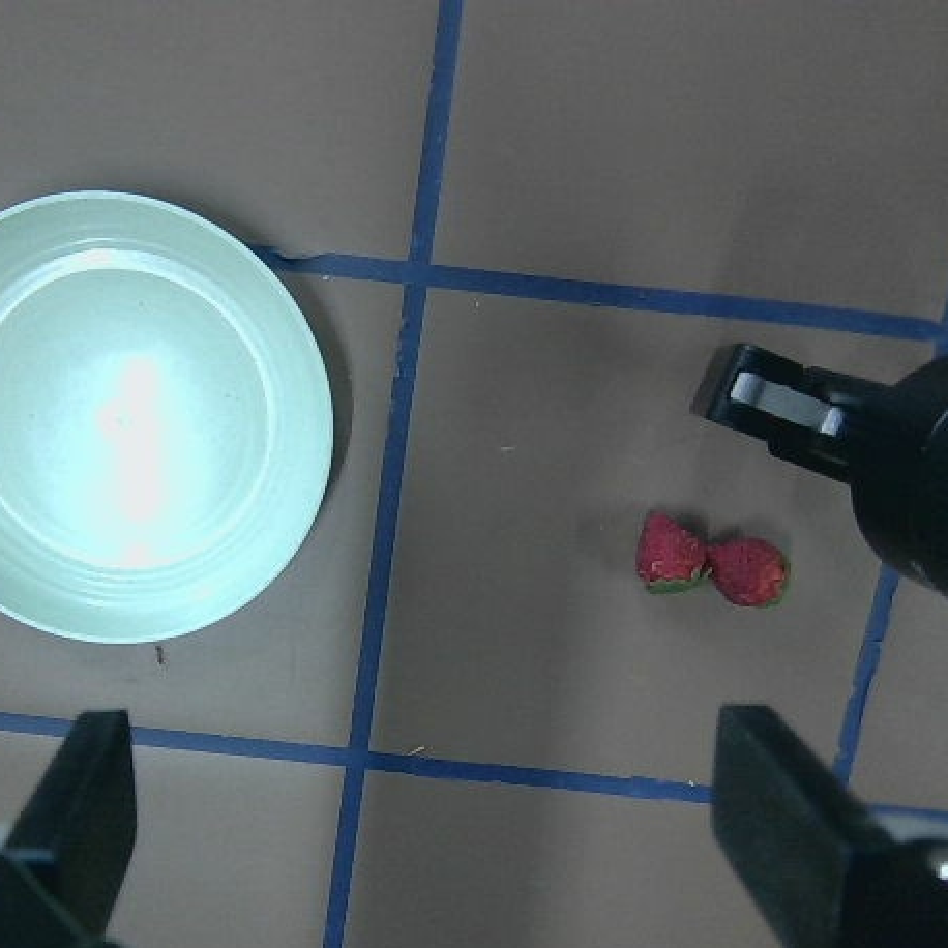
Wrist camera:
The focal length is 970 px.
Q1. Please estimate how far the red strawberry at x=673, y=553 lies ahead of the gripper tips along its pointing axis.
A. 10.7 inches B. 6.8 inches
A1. A

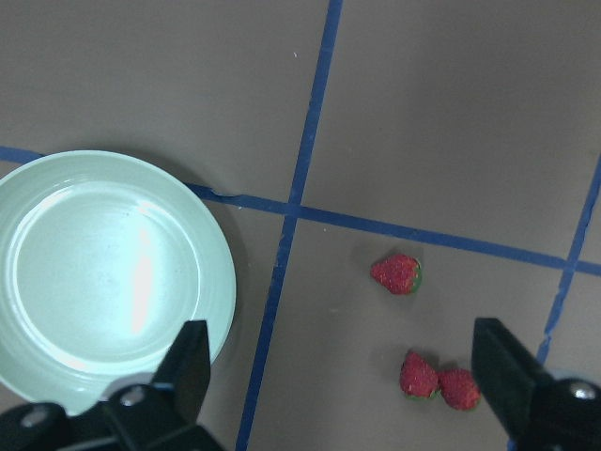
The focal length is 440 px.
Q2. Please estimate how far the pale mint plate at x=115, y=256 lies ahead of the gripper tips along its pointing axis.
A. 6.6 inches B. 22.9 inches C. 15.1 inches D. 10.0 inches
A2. A

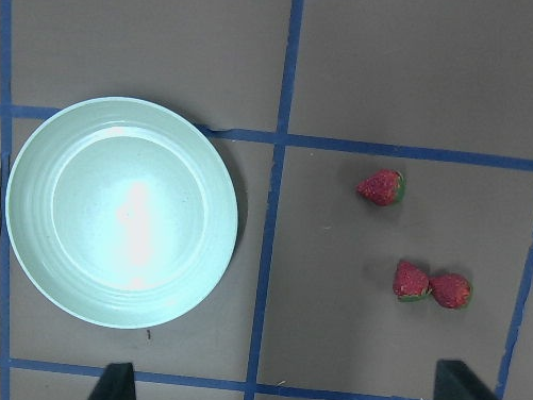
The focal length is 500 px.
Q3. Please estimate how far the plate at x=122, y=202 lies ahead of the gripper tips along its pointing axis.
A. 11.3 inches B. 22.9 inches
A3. A

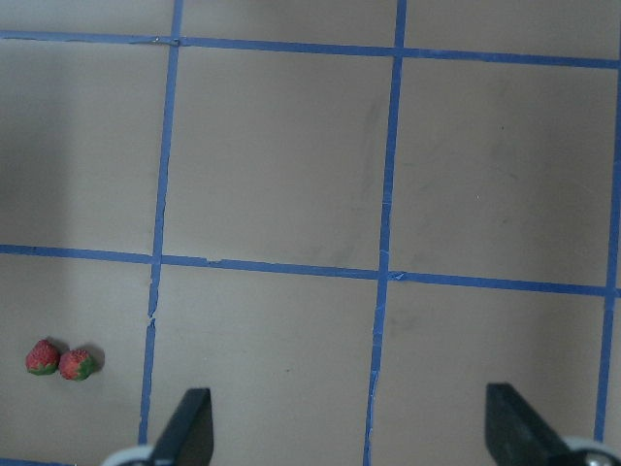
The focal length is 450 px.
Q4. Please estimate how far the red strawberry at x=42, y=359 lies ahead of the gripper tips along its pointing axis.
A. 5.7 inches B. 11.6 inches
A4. B

